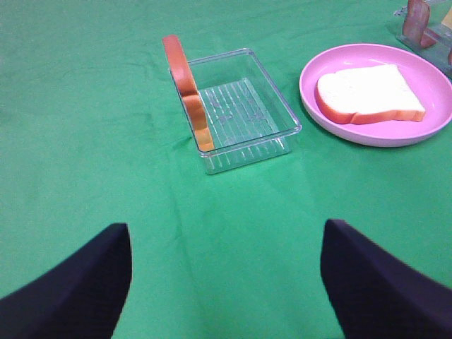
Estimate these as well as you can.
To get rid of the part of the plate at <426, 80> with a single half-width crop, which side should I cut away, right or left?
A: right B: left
A
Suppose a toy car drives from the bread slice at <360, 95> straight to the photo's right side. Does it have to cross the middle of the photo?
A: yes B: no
B
